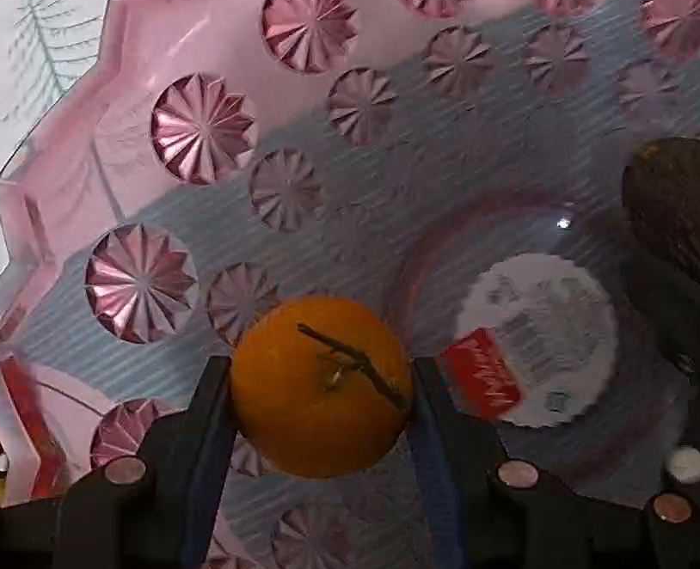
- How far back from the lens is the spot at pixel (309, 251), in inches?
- 5.9 in.
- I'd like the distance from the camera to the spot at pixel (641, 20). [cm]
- 14.0 cm.
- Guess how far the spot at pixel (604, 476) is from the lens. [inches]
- 5.9 in.
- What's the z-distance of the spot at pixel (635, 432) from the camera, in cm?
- 15.1 cm.
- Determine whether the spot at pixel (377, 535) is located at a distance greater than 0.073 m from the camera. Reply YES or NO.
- YES.
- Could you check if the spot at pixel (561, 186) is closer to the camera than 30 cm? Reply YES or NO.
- YES.
